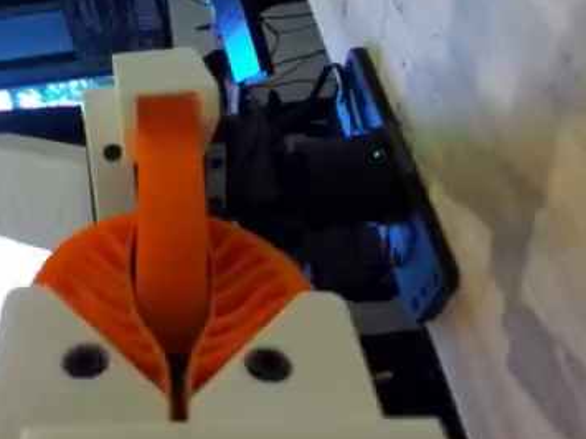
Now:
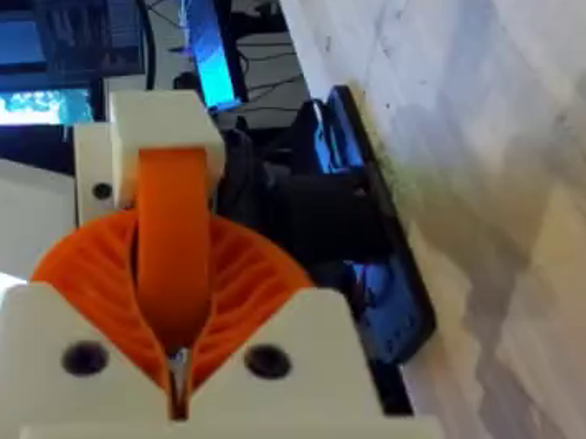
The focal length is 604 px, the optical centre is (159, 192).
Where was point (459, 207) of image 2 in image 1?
[475, 157]
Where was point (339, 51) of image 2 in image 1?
[354, 13]
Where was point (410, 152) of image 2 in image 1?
[427, 108]
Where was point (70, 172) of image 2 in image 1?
[83, 141]
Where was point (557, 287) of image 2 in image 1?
[571, 229]
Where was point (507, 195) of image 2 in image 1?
[520, 141]
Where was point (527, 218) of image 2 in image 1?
[539, 162]
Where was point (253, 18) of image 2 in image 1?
out of view
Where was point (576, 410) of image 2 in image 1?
out of view
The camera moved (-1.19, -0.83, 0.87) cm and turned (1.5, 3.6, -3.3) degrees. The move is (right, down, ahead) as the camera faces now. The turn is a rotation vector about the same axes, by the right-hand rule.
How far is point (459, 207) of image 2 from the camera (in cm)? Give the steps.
In image 1: (475, 157)
Lens distortion: small
Without the rotation = (475, 157) rotated by (-1.5, -3.6, 3.3) degrees = (429, 190)
Shift in x = 429 - 459 = -30 px
Pixels from centre = 429 - 159 = 270 px
Depth = (focal length · move right - pixels from centre · move ahead) / shift = (604 · (-1.19) - 270 · 0.87) / (-30) = (-718.76 - 234.9) / (-30) = -953.66 / (-30) = 31.8 cm
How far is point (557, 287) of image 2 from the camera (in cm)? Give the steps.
In image 1: (571, 229)
Lens distortion: small
Without the rotation = (571, 229) rotated by (-1.5, -3.6, 3.3) degrees = (515, 265)
Shift in x = 515 - 557 = -42 px
Pixels from centre = 515 - 159 = 356 px
Depth = (focal length · move right - pixels from centre · move ahead) / shift = (604 · (-1.19) - 356 · 0.87) / (-42) = (-718.76 - 309.72) / (-42) = -1028.48 / (-42) = 24.5 cm
